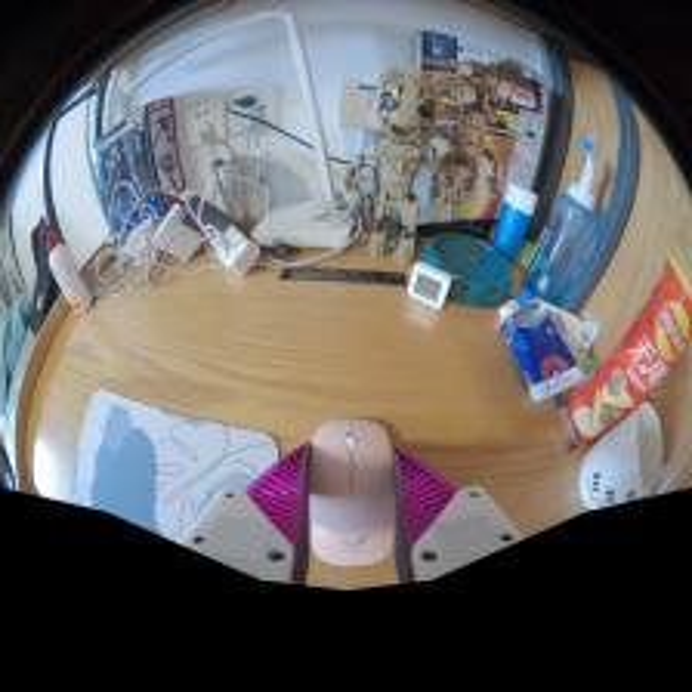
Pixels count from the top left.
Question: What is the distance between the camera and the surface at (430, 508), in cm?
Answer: 9.0

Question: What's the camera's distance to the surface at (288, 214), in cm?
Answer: 39.3

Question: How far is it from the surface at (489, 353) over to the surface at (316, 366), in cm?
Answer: 18.2

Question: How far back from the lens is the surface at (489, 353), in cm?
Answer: 26.2

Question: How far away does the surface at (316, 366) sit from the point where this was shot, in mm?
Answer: 252

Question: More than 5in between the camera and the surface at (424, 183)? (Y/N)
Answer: Y

